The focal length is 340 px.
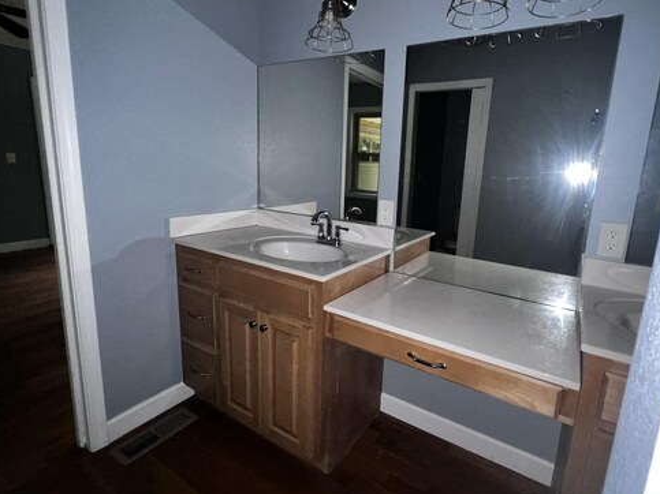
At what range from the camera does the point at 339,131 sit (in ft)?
5.90

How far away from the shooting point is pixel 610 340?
0.83 m

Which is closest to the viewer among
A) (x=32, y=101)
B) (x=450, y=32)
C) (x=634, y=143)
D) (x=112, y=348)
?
(x=634, y=143)

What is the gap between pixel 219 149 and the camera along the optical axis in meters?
1.89

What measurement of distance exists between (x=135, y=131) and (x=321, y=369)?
1280 mm

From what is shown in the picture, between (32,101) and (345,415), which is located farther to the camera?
(32,101)

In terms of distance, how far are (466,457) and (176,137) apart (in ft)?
6.58

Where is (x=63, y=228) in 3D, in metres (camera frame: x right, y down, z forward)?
(-1.01, -0.08, 1.43)

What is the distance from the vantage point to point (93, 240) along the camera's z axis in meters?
1.51

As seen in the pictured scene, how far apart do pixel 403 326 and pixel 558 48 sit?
116 cm

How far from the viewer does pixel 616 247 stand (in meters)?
1.12

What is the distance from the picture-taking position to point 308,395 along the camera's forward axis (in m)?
1.38

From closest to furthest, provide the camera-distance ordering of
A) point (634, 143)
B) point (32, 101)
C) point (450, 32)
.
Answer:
point (634, 143)
point (450, 32)
point (32, 101)

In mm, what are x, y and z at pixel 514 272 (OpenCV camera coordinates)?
(789, 103, 1378)

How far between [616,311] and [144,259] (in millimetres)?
1893

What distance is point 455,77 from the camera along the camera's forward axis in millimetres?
1367

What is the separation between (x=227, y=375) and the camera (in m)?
1.68

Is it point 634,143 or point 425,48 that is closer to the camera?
point 634,143

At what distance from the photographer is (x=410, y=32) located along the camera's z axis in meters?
1.42

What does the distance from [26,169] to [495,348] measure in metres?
5.50

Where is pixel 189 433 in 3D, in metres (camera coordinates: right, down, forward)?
(-0.64, 0.87, 1.74)

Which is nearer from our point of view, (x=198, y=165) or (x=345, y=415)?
(x=345, y=415)

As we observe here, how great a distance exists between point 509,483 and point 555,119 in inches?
58.4
